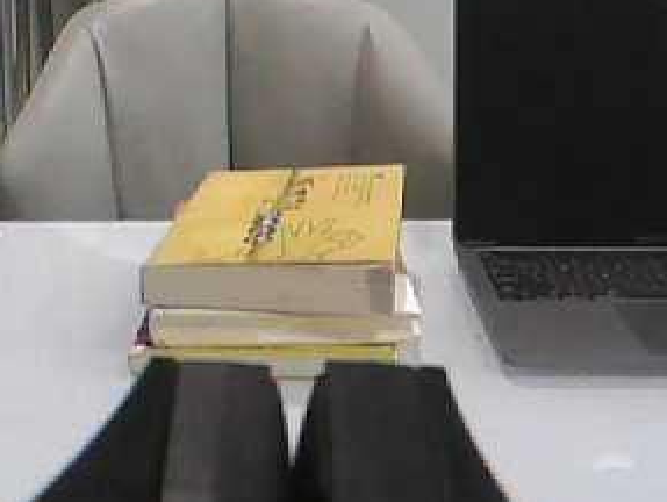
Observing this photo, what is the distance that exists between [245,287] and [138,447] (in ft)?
1.78

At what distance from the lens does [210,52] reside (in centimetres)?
120.2

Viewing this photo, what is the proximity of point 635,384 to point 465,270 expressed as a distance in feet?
0.58

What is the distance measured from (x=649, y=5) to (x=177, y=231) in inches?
15.15

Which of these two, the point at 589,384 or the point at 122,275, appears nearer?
the point at 589,384

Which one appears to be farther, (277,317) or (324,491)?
(277,317)

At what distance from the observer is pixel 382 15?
122.2 cm

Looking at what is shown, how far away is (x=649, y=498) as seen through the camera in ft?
1.75

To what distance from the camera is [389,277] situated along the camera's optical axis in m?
0.63

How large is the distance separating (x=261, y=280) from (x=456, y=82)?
0.27 m

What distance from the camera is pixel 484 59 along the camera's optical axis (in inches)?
32.57

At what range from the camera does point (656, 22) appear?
0.83 meters

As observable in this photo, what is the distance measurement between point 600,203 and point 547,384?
24.3 centimetres

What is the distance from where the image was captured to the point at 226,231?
2.294 ft

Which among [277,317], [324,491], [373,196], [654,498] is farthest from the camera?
[373,196]

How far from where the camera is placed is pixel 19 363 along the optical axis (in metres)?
0.67

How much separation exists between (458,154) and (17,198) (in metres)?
0.45

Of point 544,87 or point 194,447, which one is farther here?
point 544,87

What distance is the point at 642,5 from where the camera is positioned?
82.6 cm

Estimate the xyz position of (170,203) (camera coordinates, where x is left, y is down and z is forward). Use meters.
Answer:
(0.170, -0.050, 1.182)

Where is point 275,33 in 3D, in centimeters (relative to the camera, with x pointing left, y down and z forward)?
(6.2, -23.2, 120.3)

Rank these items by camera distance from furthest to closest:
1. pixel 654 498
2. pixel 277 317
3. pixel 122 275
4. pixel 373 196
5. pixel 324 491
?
pixel 122 275 > pixel 373 196 > pixel 277 317 > pixel 654 498 > pixel 324 491

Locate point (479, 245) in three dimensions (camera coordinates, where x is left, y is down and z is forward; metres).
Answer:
(-0.108, -0.005, 0.849)
